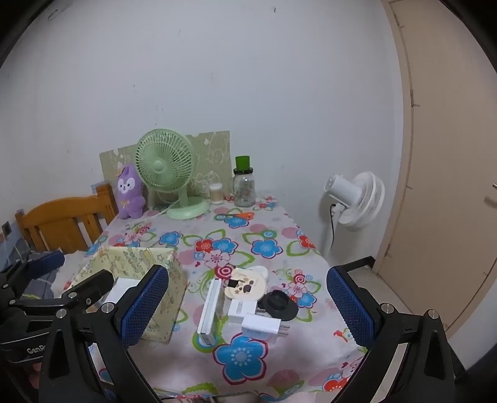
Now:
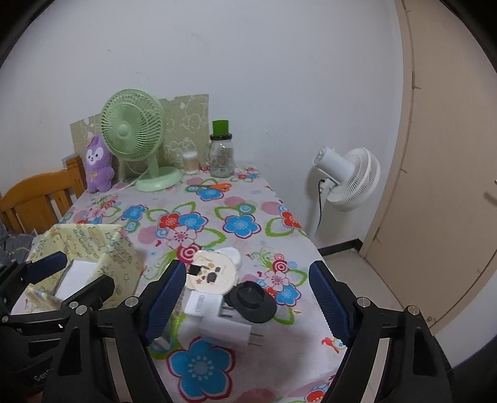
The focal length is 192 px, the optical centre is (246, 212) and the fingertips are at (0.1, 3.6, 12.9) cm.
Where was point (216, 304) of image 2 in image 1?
[252, 307]
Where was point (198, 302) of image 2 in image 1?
[238, 306]
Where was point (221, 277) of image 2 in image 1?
[254, 288]
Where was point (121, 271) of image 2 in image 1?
[174, 285]
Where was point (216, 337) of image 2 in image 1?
[253, 333]
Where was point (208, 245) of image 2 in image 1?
[240, 264]
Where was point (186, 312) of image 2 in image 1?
[229, 315]
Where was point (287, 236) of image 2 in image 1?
[304, 256]
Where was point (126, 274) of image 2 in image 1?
[177, 288]
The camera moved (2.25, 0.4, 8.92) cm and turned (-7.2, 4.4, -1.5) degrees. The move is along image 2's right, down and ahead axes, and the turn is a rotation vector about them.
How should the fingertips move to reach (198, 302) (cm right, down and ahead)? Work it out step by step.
Match in image 1: (238, 306)
Lens distortion: too large to triangulate
Depth ≈ 22.8 cm
Right of the camera ≈ -6.3 cm
Down from the camera ≈ 11.9 cm
From the fingertips = (right, down, depth) - fingertips = (-6.3, 11.9, 22.8) - (0.1, 3.6, 12.9) = (-6.4, 8.3, 9.9) cm
Between the fingers? no
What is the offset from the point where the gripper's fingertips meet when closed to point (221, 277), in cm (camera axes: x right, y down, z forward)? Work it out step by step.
Match in image 1: (254, 288)
Lens distortion: too large to triangulate
Depth ≈ 26.8 cm
Right of the camera ≈ -3.7 cm
Down from the camera ≈ 9.6 cm
From the fingertips = (right, down, depth) - fingertips = (-3.7, 9.6, 26.8) - (0.1, 3.6, 12.9) = (-3.8, 6.0, 13.9) cm
Between the fingers? no
